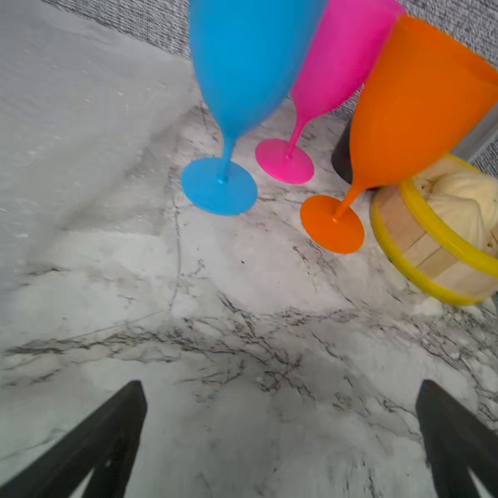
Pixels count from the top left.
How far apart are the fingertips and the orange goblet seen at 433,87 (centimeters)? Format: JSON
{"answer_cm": 18.3}
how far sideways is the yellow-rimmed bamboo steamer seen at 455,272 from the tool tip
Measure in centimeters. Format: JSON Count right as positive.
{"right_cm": 15.9}
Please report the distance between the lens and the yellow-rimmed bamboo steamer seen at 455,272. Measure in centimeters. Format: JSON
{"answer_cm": 26.1}
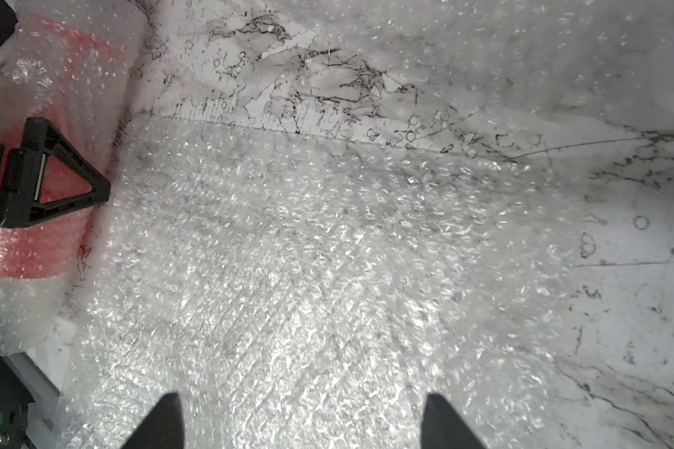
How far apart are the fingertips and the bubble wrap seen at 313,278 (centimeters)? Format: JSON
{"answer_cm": 17.0}
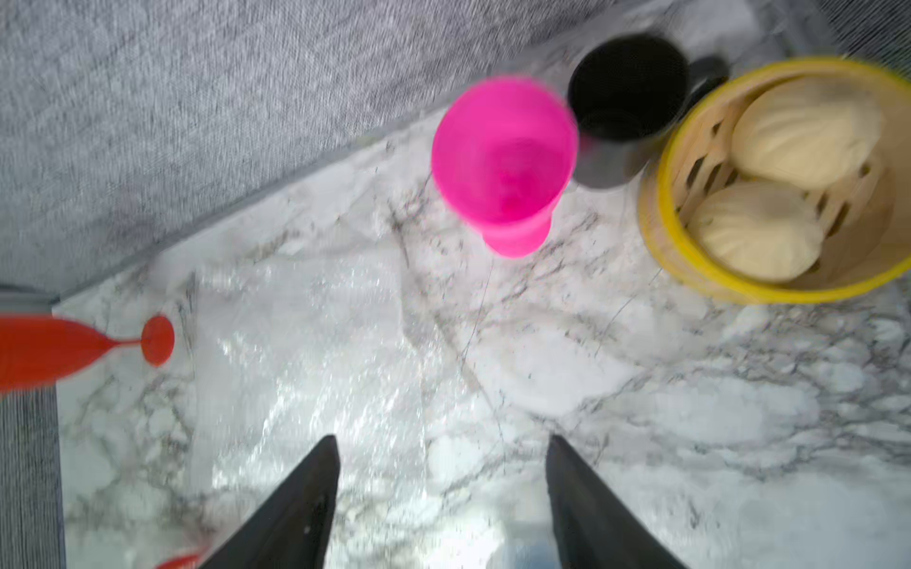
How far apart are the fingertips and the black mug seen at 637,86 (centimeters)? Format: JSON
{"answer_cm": 30.9}
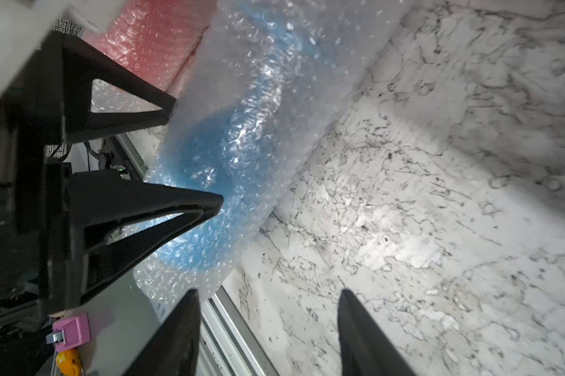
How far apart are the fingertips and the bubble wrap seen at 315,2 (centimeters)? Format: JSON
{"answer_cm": 13.1}
